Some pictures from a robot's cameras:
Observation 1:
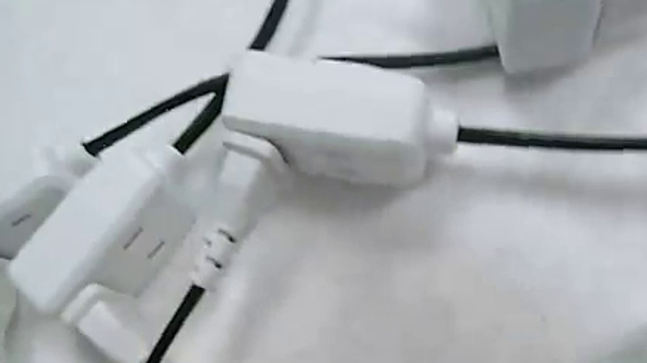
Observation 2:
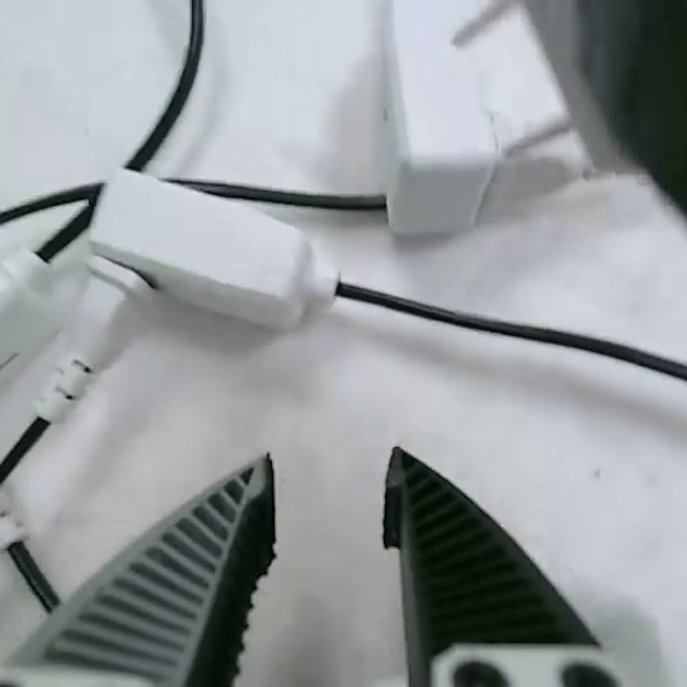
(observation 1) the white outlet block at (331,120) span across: 2.6 cm
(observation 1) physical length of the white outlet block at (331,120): 5.1 cm
